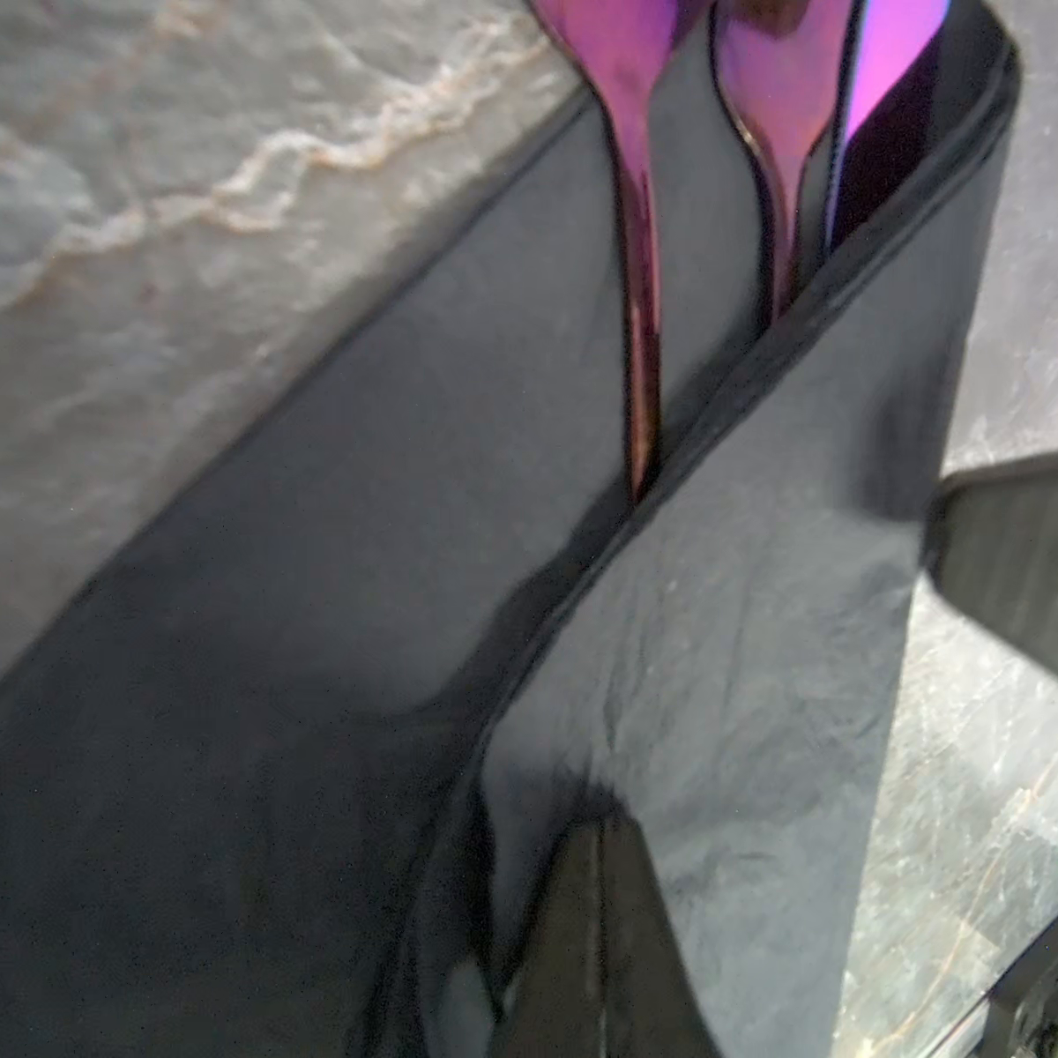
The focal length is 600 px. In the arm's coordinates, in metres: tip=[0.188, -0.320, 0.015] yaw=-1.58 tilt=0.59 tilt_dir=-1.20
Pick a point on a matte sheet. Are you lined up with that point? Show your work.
Matte sheet: at (146, 868)
Going straight down, the gripper lands at: (584, 864)
Error right in the image ≈ -0.052 m
Error up in the image ≈ 0.026 m
Image right, in the arm's axes = (cos(yaw), sin(yaw)) = (cos(-1.58), sin(-1.58)) = (-0.009, -1.000)
Image up, in the arm's axes = (-sin(yaw), cos(yaw)) = (1.000, -0.009)
Move = error right × image right + error up × image up = -0.052 × (-0.009, -1.000) + 0.026 × (1.000, -0.009) = (0.026, 0.052) m
Goal = tip + move = (0.188, -0.320) + (0.026, 0.052) = (0.214, -0.268) m
Distance to move = √(0.026² + 0.052²) = 0.058 m
Lined up (within 0.02 m)? 0.058 ≥ 0.02, so no
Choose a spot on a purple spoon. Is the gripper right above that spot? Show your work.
Purple spoon: at (622, 38)
Going straight down, the gripper lands at: (584, 864)
Error right in the image ≈ 0.004 m
Error up in the image ≈ 0.106 m
Image right, in the arm's axes = (cos(yaw), sin(yaw)) = (cos(-1.58), sin(-1.58)) = (-0.009, -1.000)
Image up, in the arm's axes = (-sin(yaw), cos(yaw)) = (1.000, -0.009)
Move = error right × image right + error up × image up = 0.004 × (-0.009, -1.000) + 0.106 × (1.000, -0.009) = (0.106, -0.005) m
Goal = tip + move = (0.188, -0.320) + (0.106, -0.005) = (0.294, -0.325) m
Distance to move = √(0.106² + (-0.005)²) = 0.106 m
Lined up (within 0.02 m)? 0.106 ≥ 0.02, so no
